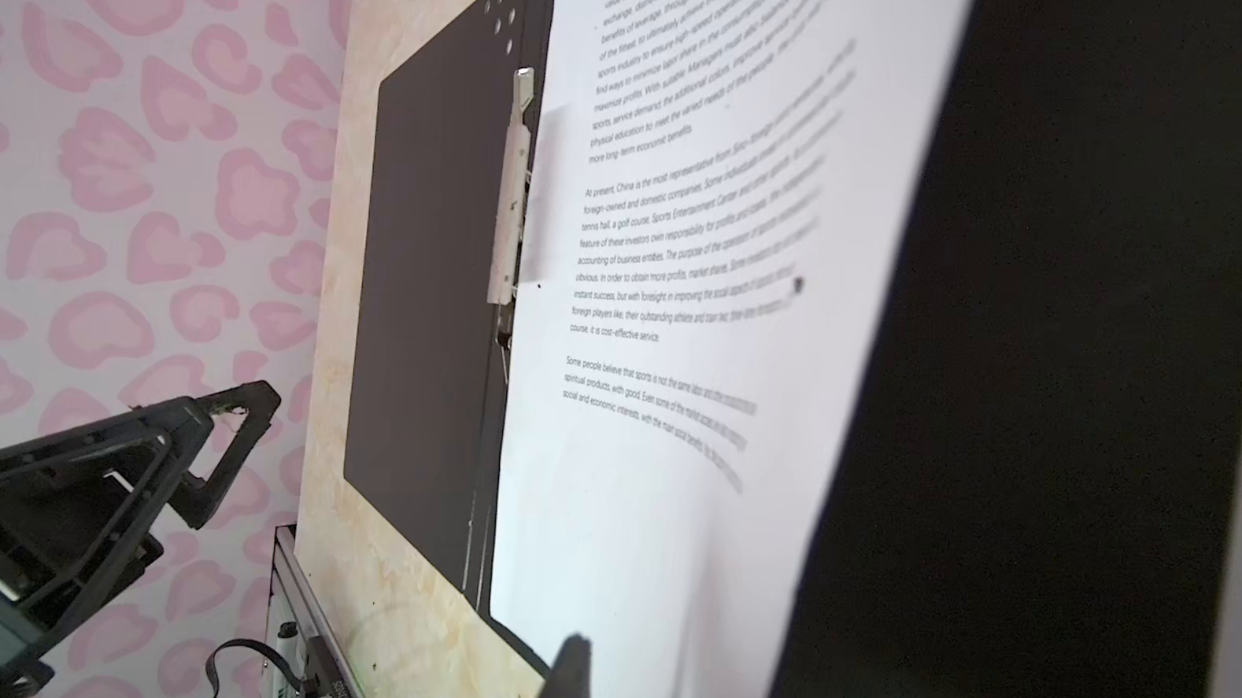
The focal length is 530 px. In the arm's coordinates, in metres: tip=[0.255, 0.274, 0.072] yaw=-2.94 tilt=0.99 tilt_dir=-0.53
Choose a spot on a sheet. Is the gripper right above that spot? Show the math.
Sheet: pixel (760, 17)
Where the gripper would land: (808, 596)
Offset right in the picture ≈ -0.005 m
Offset up in the picture ≈ 0.149 m
Picture right, in the arm's axes = (cos(yaw), sin(yaw)) = (cos(-2.94), sin(-2.94)) = (-0.980, -0.200)
Picture up, in the arm's axes = (-sin(yaw), cos(yaw)) = (0.200, -0.980)
Move = offset right × picture right + offset up × picture up = -0.005 × (-0.980, -0.200) + 0.149 × (0.200, -0.980) = (0.035, -0.145) m
Goal = tip + move = (0.255, 0.274) + (0.035, -0.145) = (0.290, 0.129) m
Length of the move = √(0.035² + (-0.145)²) = 0.149 m
Lined up (within 0.02 m)? 0.149 ≥ 0.02, so no
